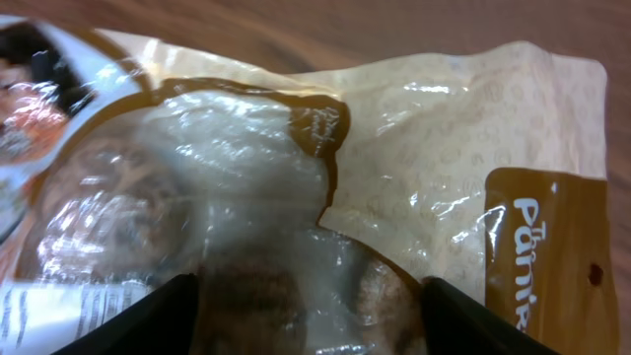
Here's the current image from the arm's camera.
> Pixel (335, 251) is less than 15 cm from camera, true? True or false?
True.
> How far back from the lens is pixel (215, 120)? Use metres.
0.103 m.
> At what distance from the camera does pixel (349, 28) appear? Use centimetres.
12.2 cm.
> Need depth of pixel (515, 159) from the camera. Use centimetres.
10.8 cm.
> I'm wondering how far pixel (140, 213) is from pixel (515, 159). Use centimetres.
12.4 cm.
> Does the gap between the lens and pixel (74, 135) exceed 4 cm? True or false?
True.
